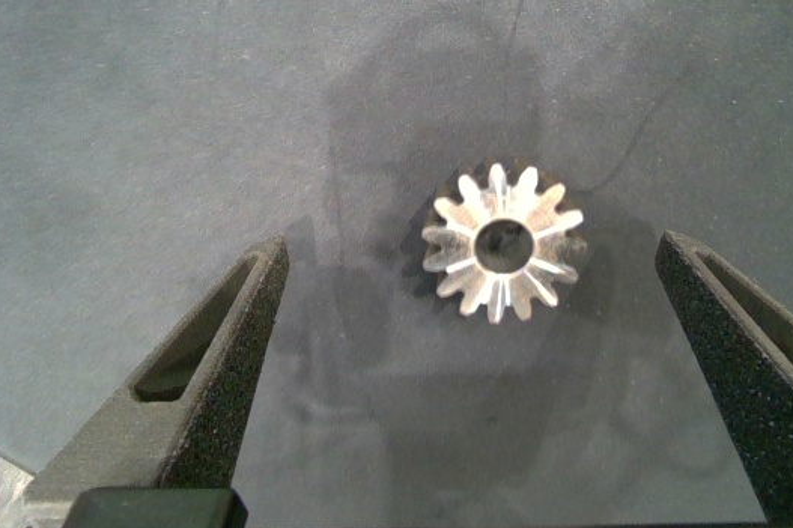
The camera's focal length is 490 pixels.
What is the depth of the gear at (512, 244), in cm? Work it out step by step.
Physical size ≈ 4.0 cm
Edge pixels: (421, 235), (568, 250)
Size in the image = √((568 - 421)² + (250 - 235)²) = 148 px
Depth = focal length · physical size / size in the image = 490 · 4.0 / 148 = 13.2 cm
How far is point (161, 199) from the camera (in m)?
0.150
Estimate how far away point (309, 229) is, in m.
0.151
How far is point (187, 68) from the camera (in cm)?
13.7
